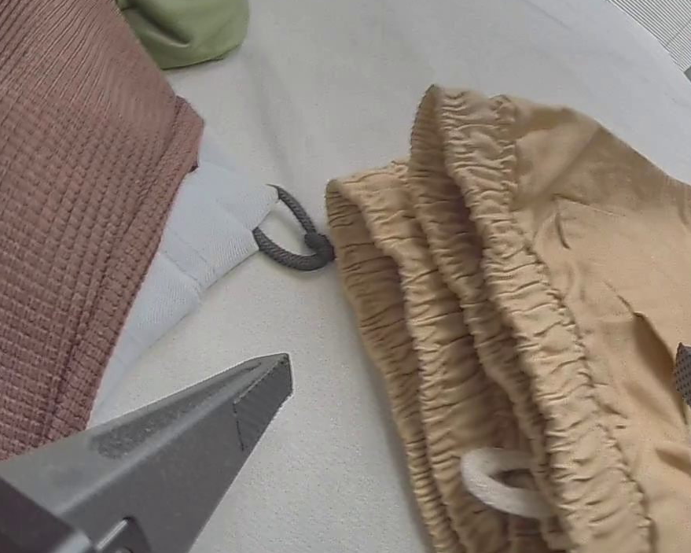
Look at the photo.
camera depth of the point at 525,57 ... 29.2 cm.
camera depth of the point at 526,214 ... 13.0 cm.
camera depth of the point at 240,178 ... 13.9 cm.
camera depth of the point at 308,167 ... 15.7 cm.
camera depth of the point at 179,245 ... 11.5 cm.
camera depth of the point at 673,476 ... 9.5 cm.
